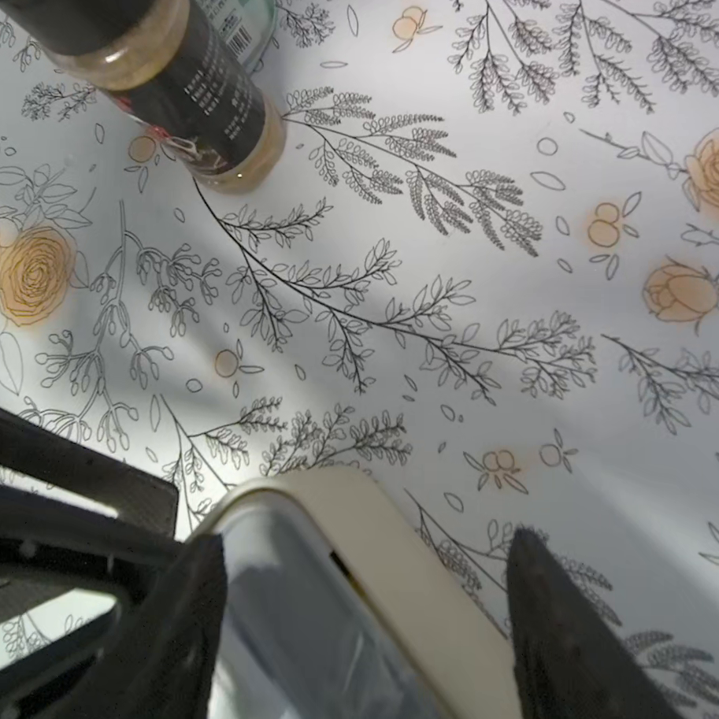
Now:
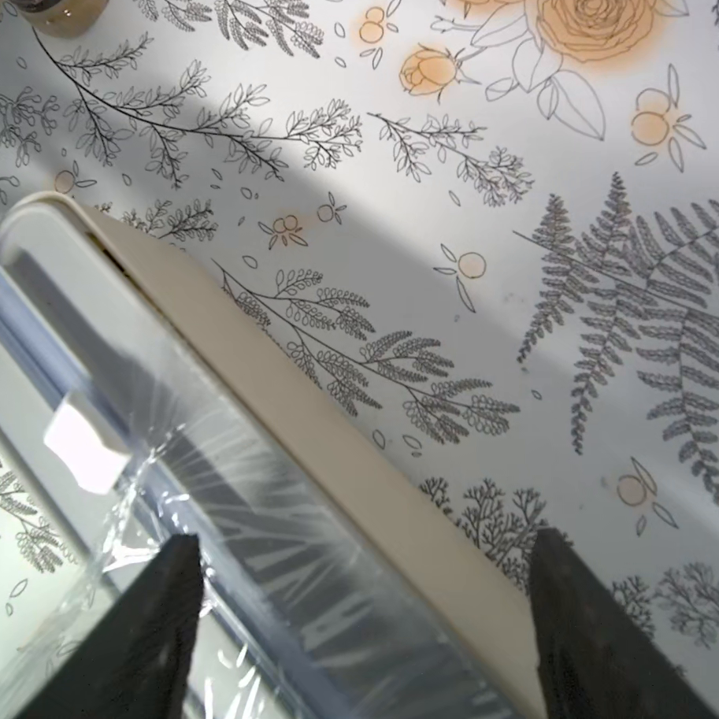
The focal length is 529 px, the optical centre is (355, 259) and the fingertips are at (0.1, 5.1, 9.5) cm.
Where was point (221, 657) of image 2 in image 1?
out of view
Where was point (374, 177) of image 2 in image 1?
[614, 418]
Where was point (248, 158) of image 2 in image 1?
[450, 369]
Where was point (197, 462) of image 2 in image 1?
out of view
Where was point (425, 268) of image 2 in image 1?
[689, 553]
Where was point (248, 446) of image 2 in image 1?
out of view
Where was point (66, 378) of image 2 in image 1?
out of view
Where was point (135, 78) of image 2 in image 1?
[311, 251]
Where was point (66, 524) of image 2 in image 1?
out of view
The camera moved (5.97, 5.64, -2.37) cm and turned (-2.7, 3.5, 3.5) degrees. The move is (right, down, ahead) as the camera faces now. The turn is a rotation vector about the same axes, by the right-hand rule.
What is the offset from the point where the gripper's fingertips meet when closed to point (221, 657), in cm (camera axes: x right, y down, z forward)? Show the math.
Same point in image 1: out of view, so can't triangulate
Depth by eye: about 10.2 cm
Right of the camera: about -2.6 cm
Down from the camera: about 7.2 cm
From the fingertips = (right, down, depth) - fingertips = (-2.6, 7.2, 10.2) - (0.1, 5.1, 9.5) = (-2.7, 2.1, 0.7) cm
Between the fingers? no
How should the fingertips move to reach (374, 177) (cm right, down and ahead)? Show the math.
Same point in image 1: (614, 418)
Lens distortion: small
Corrected for the turn = (614, 418) rotated by (2.7, -3.5, -3.5) degrees = (580, 373)
Parallax in x = 580 - 374 = 206 px
Pixels from centre = 580 - 355 = 225 px
Depth = (focal length * move right - pixels from centre * move ahead) / parallax = (529 * 5.97 - 225 * (-2.37)) / 206 = (3158.13 - (-533.25)) / 206 = 3691.38 / 206 = 17.9 cm
Right of the camera: about 0.6 cm
Down from the camera: about -2.6 cm
From the fingertips = (right, down, depth) - fingertips = (0.6, -2.6, 17.9) - (0.1, 5.1, 9.5) = (0.5, -7.7, 8.4) cm
Between the fingers? no
